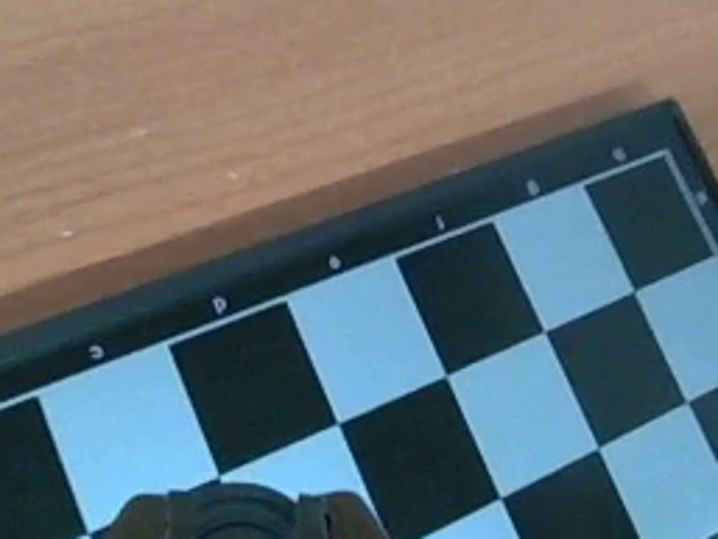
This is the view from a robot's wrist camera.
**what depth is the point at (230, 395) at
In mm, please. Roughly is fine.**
255mm.

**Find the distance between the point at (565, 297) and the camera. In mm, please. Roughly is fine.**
297mm.

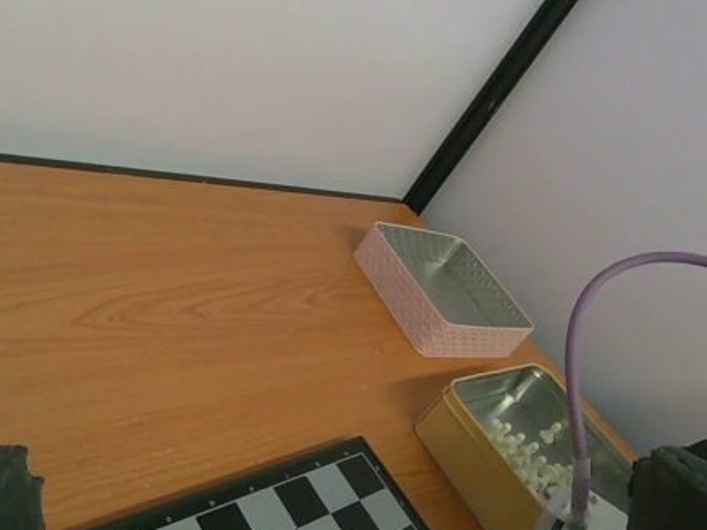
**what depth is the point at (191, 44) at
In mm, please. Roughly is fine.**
636mm.

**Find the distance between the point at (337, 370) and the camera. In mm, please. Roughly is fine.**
587mm.

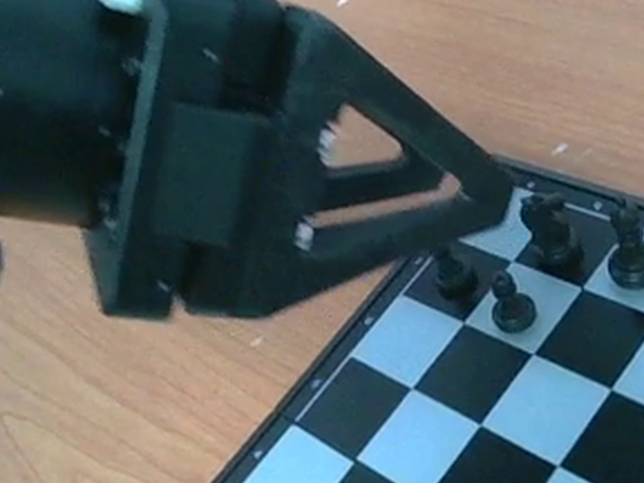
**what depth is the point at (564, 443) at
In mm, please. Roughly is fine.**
266mm.

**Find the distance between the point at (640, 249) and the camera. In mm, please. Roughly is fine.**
289mm.

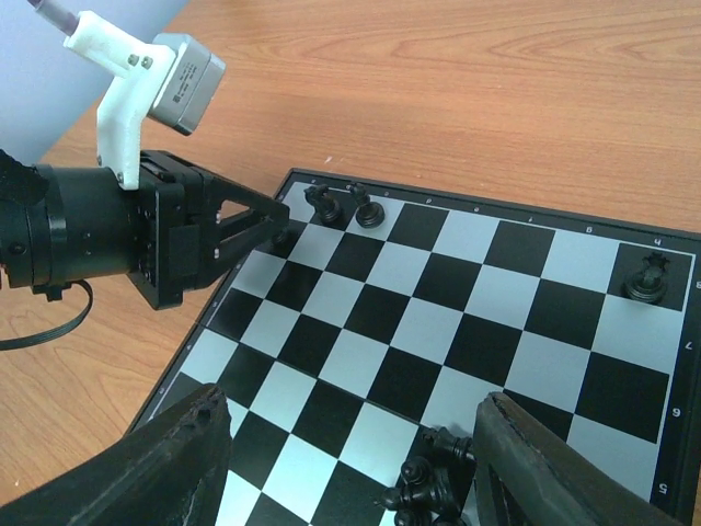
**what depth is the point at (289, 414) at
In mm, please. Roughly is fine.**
238mm.

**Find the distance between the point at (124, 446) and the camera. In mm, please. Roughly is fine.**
63mm.

